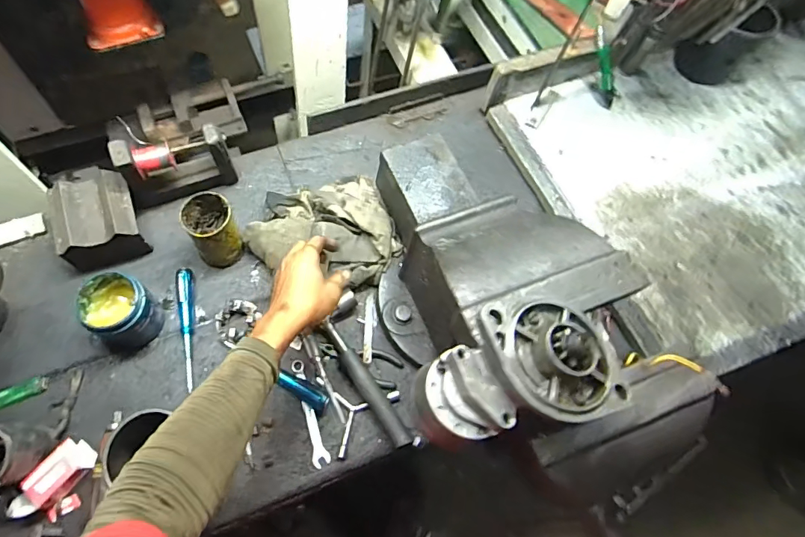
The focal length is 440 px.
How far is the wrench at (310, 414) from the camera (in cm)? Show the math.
Opposite edges: (297, 358), (321, 469)
True size parallel to the image plane ≈ 16.7 cm
Size in the image = √((321 − 297)² + (469 − 358)²) = 114 px
Distance from the camera = focal length × true size / size in the image = 440 × 16.7 / 114 = 64.5 cm
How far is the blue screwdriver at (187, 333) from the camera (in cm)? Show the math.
Opposite edges: (188, 268), (187, 391)
True size parallel to the image plane ≈ 19.2 cm
Size in the image = √((188 − 187)² + (391 − 268)²) = 123 px
Distance from the camera = focal length × true size / size in the image = 440 × 19.2 / 123 = 68.7 cm
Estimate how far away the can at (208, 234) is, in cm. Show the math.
Opposite edges: (194, 194), (234, 264)
True size parallel to the image plane ≈ 12.7 cm
Size in the image = √((234 − 194)² + (264 − 194)²) = 81 px
Distance from the camera = focal length × true size / size in the image = 440 × 12.7 / 81 = 69.0 cm
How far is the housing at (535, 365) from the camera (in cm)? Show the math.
Opposite edges: (415, 388), (617, 353)
True size parallel to the image plane ≈ 16.8 cm
Size in the image = √((617 − 415)² + (388 − 353)²) = 205 px
Distance from the camera = focal length × true size / size in the image = 440 × 16.8 / 205 = 36.1 cm
